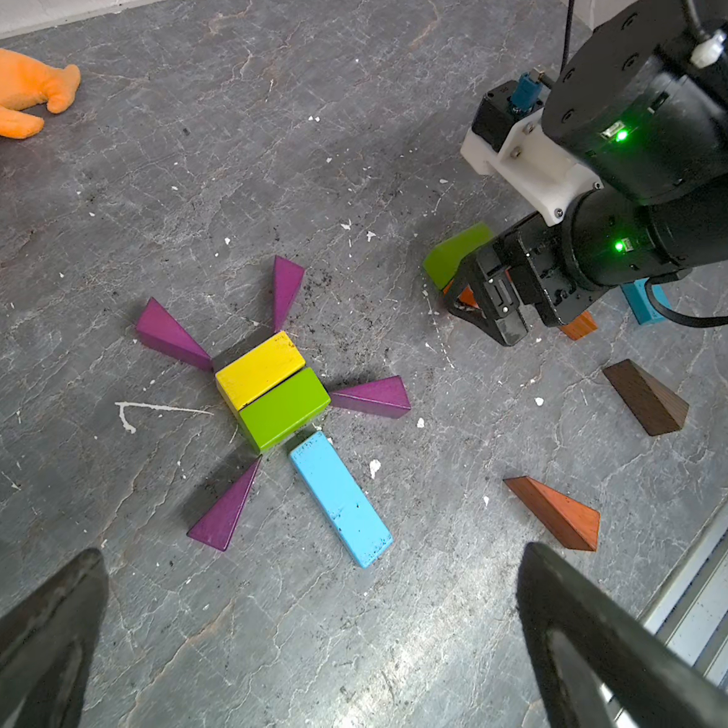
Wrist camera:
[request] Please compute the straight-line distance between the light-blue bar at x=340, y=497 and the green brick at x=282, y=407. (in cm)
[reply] ~7.1cm
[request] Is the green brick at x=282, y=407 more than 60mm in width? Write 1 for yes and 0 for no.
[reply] 0
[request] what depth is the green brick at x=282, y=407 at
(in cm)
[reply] ~28.7cm
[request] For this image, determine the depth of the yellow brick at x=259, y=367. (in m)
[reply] ~0.295m
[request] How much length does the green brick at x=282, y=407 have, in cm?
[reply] ~6.1cm
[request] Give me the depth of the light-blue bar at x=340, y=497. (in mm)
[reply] ~286mm
